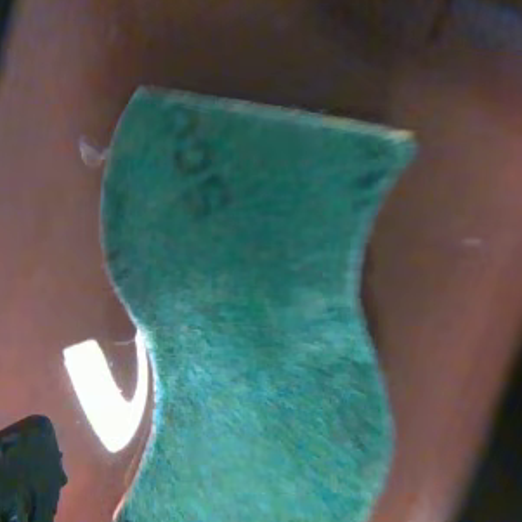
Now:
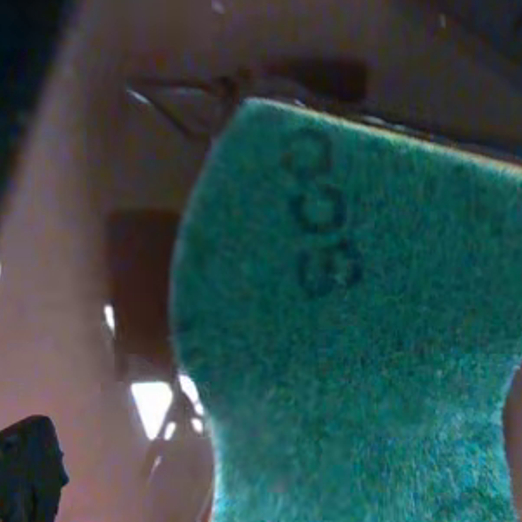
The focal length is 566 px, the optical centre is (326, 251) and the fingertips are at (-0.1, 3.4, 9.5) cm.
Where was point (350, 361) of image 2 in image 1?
[230, 262]
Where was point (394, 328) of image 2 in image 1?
[257, 235]
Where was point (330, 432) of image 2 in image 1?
[224, 315]
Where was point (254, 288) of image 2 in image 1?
[156, 219]
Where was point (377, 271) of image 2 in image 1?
[239, 195]
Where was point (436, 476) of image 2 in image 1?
[311, 347]
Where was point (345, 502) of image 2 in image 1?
[244, 368]
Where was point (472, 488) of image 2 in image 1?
[342, 356]
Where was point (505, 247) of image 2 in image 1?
[324, 170]
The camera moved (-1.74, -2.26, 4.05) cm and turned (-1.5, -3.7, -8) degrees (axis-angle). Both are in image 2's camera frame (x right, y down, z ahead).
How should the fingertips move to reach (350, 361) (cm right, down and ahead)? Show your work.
Same point in image 1: (230, 262)
Lens distortion: small
Corrected for the turn = (230, 262) rotated by (1.5, 3.7, 8) degrees = (268, 236)
Parallax in y = 236 − 361 = -125 px
Pixels from centre = 236 − 251 = -15 px
Depth = (focal length × move down − pixels from centre × move ahead) / parallax = (566 × (-2.26) − (-15) × 4.05) / (-125) = (-1279.16 − (-60.75)) / (-125) = -1218.41 / (-125) = 9.7 cm
Right of the camera = (x − centre x) × depth / focal length = (350 − 326) × 9.7 / 566 = 0.4 cm
Down from the camera = (y − centre y) × depth / focal length = (361 − 251) × 9.7 / 566 = 1.9 cm
Offset = (right, down, depth) − fingertips = (0.4, 1.9, 9.7) − (-0.1, 3.4, 9.5) = (0.5, -1.5, 0.2) cm
Between the fingers? maybe
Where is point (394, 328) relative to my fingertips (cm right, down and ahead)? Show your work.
Same point in image 1: (257, 235)
Lens distortion: small
Corrected for the turn = (257, 235) rotated by (1.5, 3.7, 8) degrees = (298, 213)
Parallax in y = 213 − 328 = -115 px
Pixels from centre = 213 − 251 = -38 px
Depth = (focal length × move down − pixels from centre × move ahead) / parallax = (566 × (-2.26) − (-38) × 4.05) / (-115) = (-1279.16 − (-153.9)) / (-115) = -1125.26 / (-115) = 9.8 cm
Right of the camera = (x − centre x) × depth / focal length = (394 − 326) × 9.8 / 566 = 1.2 cm
Down from the camera = (y − centre y) × depth / focal length = (328 − 251) × 9.8 / 566 = 1.3 cm
Offset = (right, down, depth) − fingertips = (1.2, 1.3, 9.8) − (-0.1, 3.4, 9.5) = (1.3, -2.1, 0.3) cm
Between the fingers? maybe
